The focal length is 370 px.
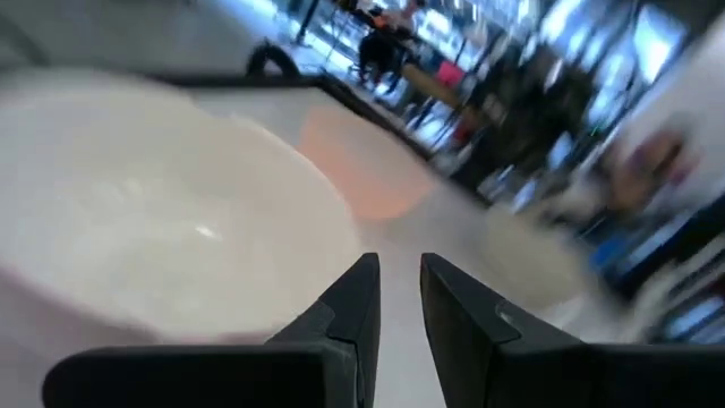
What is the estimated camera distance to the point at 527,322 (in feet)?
0.216

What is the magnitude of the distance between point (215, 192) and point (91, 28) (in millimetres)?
2691

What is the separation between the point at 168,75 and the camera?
0.432 m

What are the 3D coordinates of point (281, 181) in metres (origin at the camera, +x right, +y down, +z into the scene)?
(-0.057, -0.017, 0.250)

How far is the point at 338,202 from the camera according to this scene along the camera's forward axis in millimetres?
231

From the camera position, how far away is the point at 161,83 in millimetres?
419

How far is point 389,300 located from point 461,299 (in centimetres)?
23.8

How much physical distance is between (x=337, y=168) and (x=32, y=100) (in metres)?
0.343

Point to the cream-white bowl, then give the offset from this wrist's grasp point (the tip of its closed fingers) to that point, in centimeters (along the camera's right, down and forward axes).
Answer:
(146, 215), offset (-14.1, -1.4, 10.8)

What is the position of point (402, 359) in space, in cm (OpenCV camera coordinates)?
(2.6, 10.6, 25.4)

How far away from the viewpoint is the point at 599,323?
0.526 metres

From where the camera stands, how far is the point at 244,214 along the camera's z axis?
0.811ft

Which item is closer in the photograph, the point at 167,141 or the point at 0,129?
the point at 0,129

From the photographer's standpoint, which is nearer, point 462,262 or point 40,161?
point 40,161

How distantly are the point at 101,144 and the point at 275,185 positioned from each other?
0.101 m

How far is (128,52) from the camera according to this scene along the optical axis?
214.8 centimetres

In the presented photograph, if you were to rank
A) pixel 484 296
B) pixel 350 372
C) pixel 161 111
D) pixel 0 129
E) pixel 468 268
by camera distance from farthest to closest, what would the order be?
1. pixel 468 268
2. pixel 161 111
3. pixel 0 129
4. pixel 484 296
5. pixel 350 372

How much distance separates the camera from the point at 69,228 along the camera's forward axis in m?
0.183
